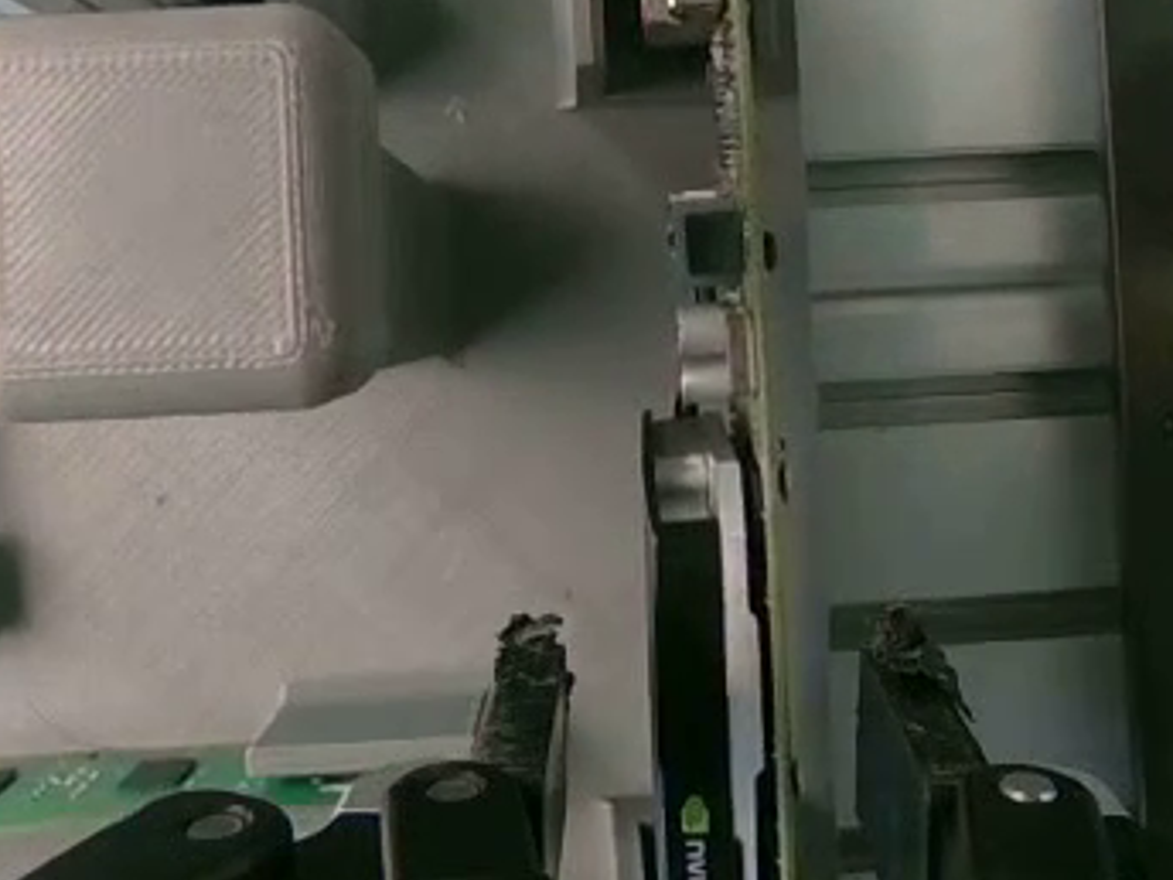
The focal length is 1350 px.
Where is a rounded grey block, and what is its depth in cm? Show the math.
Pixel: (161, 213)
Edge pixels: (153, 12), (173, 414)
Size in pixels = sqrt((173 - 153)^2 + (414 - 12)^2) = 402 px
True size: about 2.8 cm
Depth = focal length * true size / size in pixels = 1350 * 2.8 / 402 = 9.4 cm
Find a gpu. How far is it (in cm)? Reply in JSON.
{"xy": [707, 496], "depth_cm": 16.0}
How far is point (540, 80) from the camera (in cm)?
23.5
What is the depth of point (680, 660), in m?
0.16
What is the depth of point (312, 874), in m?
0.10
